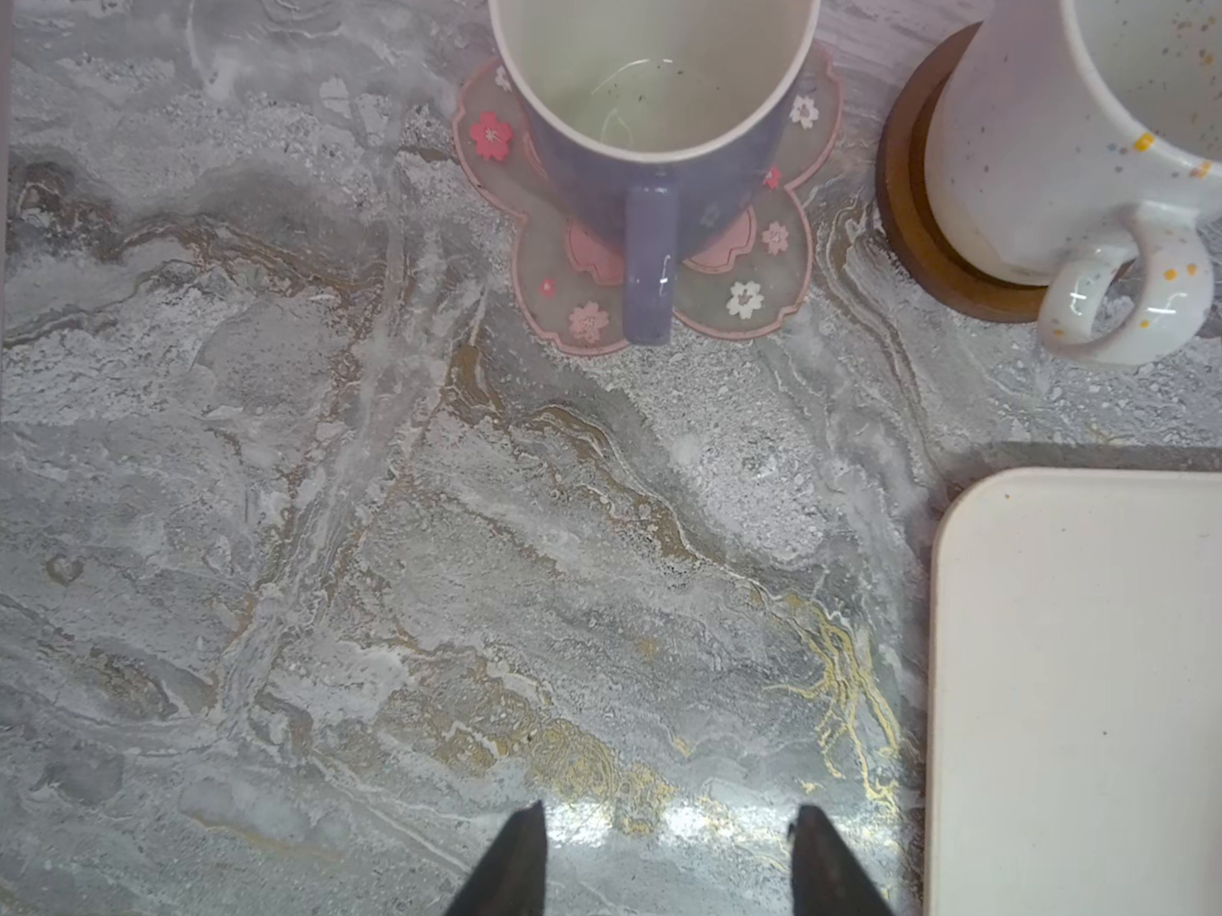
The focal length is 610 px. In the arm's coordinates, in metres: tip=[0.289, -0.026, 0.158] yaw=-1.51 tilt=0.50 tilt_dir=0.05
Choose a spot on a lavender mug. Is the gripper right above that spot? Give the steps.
Lavender mug: at (652, 83)
Going straight down, the gripper lands at: (660, 640)
Gap right in the picture ≈ -0.001 m
Gap up in the picture ≈ 0.209 m
Picture right, in the arm's axes = (cos(yaw), sin(yaw)) = (cos(-1.51), sin(-1.51)) = (0.061, -0.998)
Picture up, in the arm's axes = (-sin(yaw), cos(yaw)) = (0.998, 0.061)
Move = gap right · picture right + gap up · picture up = -0.001 · (0.061, -0.998) + 0.209 · (0.998, 0.061) = (0.209, 0.014) m
Target = tip + move = (0.289, -0.026) + (0.209, 0.014) = (0.498, -0.012) m
Length of the move = √(0.209² + 0.014²) = 0.209 m
Lined up (within 0.02 m)? 0.209 ≥ 0.02, so no
